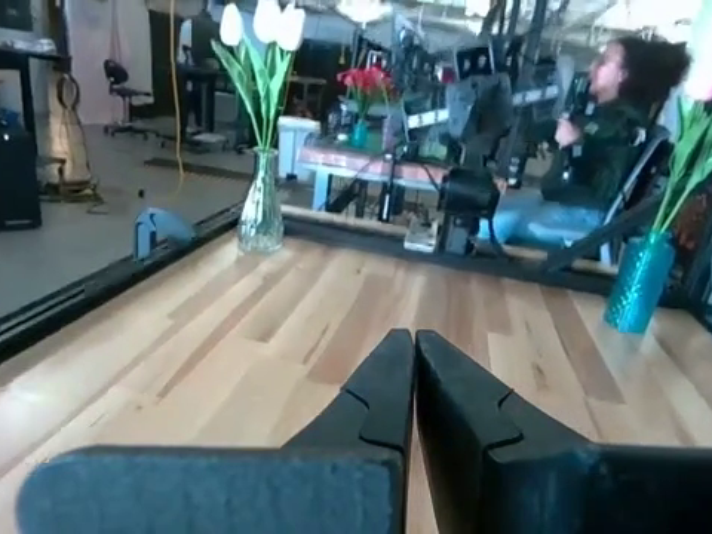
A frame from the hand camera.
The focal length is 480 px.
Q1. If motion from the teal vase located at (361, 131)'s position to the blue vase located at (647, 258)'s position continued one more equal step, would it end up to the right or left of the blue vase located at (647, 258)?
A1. right

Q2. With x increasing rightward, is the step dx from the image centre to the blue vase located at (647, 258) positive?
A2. yes

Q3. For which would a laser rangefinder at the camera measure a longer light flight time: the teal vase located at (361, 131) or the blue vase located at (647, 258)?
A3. the teal vase

